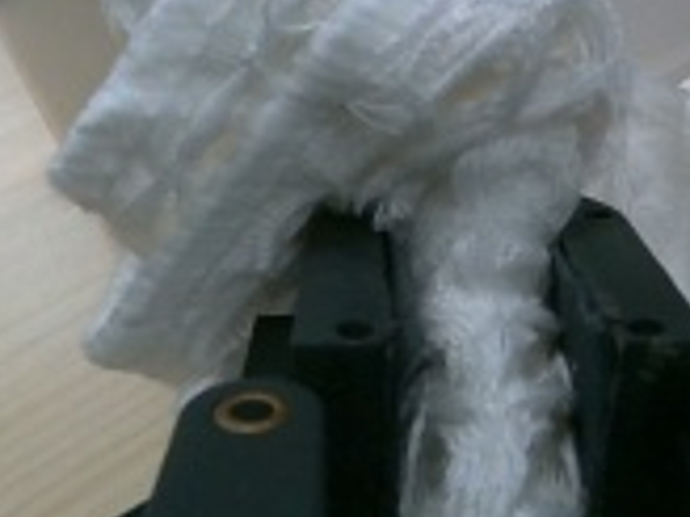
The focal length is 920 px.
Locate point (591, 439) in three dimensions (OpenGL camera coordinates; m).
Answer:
(0.022, -0.016, -0.082)

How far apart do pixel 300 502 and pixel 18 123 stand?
1.181 ft

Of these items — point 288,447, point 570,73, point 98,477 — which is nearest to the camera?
point 288,447

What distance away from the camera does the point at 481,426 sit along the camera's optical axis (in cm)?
8.3

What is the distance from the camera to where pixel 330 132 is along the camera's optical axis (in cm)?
9.1

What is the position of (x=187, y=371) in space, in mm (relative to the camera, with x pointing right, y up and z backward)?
(-19, -14, -115)

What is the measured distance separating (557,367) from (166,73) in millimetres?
50

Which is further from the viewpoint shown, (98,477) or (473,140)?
(98,477)

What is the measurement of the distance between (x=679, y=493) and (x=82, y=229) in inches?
11.13

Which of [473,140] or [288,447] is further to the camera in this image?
[473,140]

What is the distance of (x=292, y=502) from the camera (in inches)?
2.48

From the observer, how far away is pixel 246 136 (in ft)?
0.31

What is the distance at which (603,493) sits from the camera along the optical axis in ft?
0.26

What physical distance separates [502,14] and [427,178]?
18mm

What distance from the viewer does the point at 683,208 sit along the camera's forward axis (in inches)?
5.05

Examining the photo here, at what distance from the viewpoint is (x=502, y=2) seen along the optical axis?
0.286ft

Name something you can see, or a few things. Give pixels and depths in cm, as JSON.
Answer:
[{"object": "white cloth", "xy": [338, 98], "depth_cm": 8.9}]

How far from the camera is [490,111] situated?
9.0cm
